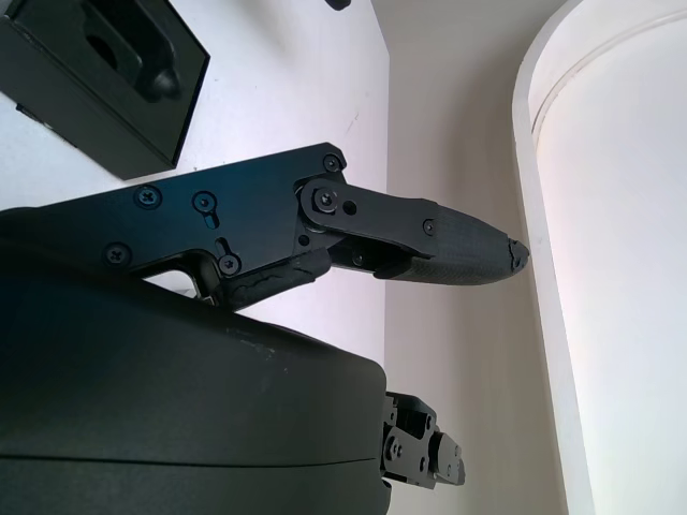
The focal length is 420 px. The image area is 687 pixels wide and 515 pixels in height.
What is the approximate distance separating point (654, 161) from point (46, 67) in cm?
97.5

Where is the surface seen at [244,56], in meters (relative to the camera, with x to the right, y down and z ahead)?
(-0.096, -0.179, 0.372)

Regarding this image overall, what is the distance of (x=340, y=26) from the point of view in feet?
2.165

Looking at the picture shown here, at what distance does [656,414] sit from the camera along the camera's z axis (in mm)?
657

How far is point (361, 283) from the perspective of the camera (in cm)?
67.5

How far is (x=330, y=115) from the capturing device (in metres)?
0.580

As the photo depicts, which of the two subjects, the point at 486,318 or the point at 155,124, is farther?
the point at 486,318

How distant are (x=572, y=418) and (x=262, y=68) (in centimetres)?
55.5

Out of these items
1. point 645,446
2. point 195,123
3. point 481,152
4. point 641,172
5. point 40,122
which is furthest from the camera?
point 481,152

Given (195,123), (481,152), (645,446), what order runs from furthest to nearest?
(481,152) → (645,446) → (195,123)

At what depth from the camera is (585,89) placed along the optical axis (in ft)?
3.278

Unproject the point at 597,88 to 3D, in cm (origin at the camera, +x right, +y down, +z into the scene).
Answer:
(57.3, -39.8, 97.9)

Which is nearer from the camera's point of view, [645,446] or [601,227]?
[645,446]

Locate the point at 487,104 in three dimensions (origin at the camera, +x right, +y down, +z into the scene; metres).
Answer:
(0.336, -0.383, 1.046)

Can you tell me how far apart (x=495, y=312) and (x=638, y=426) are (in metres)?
0.275

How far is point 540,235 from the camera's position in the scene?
2.452 ft

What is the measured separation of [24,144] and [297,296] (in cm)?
28.9

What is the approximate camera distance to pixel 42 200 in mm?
192

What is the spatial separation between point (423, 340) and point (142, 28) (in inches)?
26.61

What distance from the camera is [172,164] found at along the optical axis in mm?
219

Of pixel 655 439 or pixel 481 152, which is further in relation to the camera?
pixel 481 152

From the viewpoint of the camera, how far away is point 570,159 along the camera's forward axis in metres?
0.948

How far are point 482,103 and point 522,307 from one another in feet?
1.845
